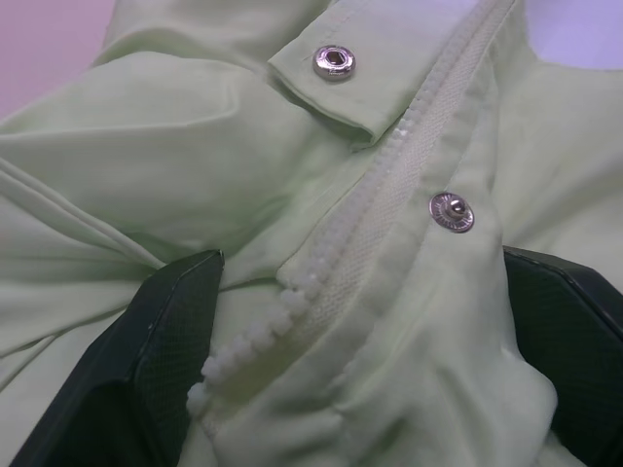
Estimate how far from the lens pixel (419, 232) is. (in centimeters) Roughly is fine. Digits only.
8

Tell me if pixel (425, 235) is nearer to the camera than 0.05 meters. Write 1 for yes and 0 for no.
0

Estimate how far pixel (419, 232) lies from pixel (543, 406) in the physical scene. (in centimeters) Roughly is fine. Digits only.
4

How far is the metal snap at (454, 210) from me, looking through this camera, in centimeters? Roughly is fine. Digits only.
8

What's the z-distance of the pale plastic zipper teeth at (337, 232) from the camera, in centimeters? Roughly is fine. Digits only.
8

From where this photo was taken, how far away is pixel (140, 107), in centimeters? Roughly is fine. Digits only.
9

